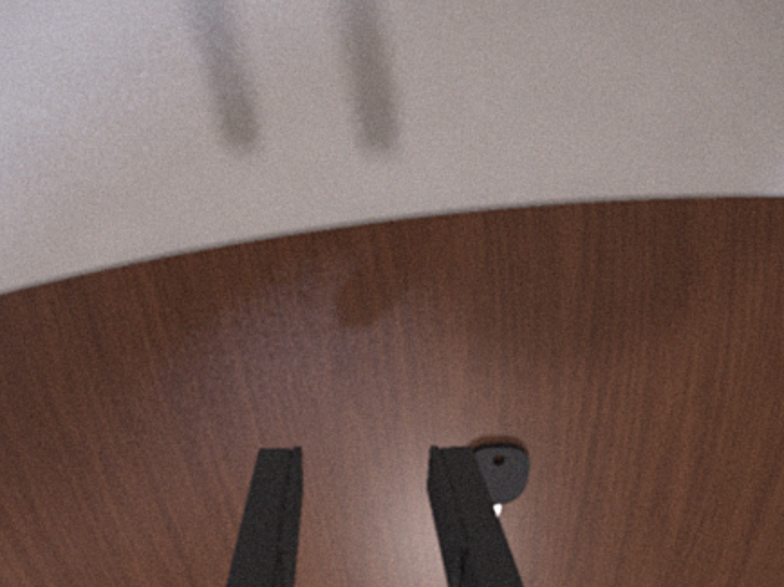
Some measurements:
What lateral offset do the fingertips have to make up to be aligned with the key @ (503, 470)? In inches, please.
Looks like 1.8 in to the right.
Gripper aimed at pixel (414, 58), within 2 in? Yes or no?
no
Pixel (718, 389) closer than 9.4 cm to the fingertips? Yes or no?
no
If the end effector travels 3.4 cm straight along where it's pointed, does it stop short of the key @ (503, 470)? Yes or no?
yes
